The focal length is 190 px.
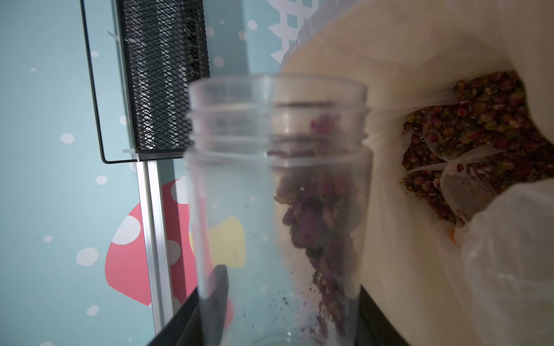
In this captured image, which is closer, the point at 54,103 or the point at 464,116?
the point at 464,116

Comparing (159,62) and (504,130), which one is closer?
(504,130)

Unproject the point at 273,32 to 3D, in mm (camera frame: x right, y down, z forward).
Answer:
(-15, -309, 472)

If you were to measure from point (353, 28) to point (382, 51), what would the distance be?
0.038 meters

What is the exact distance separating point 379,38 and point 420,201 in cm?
25.7

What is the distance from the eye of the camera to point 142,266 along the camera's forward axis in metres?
0.346

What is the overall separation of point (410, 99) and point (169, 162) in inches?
15.80

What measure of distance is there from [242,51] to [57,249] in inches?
18.54

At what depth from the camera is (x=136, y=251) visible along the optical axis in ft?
1.128

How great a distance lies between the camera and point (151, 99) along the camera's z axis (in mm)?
321

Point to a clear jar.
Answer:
(278, 179)

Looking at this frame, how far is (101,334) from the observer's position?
31.9 cm

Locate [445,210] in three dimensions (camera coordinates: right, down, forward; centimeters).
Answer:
(23.7, 5.7, 27.6)

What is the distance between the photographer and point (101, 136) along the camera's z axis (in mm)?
298

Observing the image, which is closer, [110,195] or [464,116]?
[464,116]

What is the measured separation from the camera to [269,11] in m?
0.468

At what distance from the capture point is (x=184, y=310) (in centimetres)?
6.6

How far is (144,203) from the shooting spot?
318 millimetres
